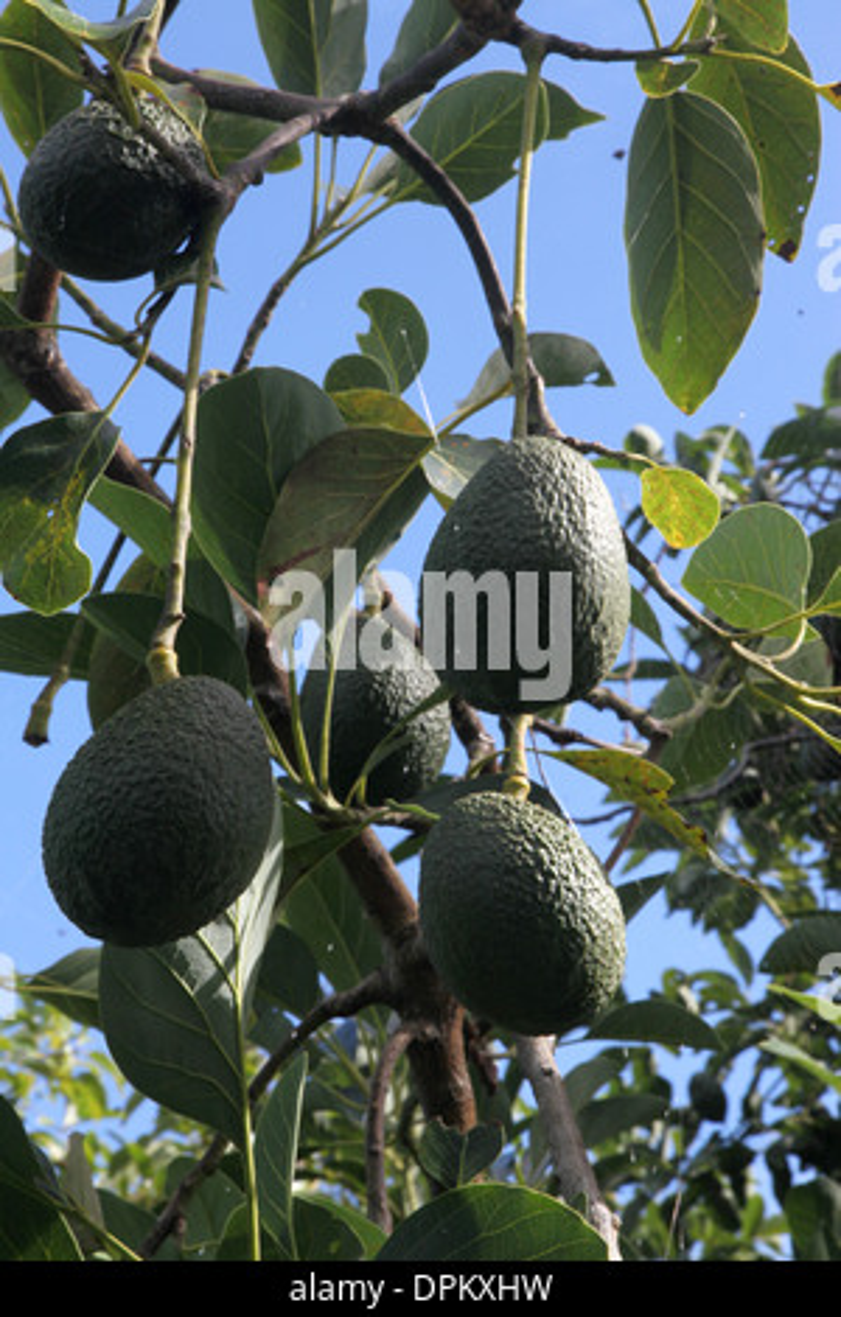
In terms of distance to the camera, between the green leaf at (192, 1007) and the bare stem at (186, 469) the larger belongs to the green leaf.
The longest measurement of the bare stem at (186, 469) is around 166 mm.
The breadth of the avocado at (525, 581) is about 73 mm.
